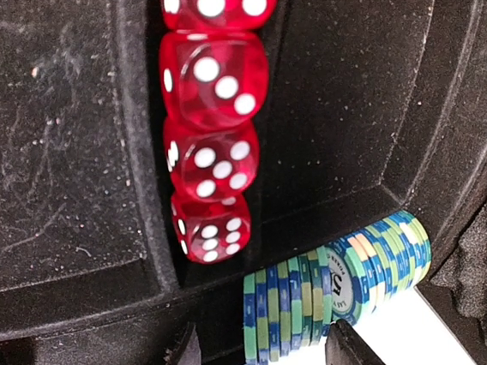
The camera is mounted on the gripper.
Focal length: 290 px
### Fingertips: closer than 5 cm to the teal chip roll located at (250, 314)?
yes

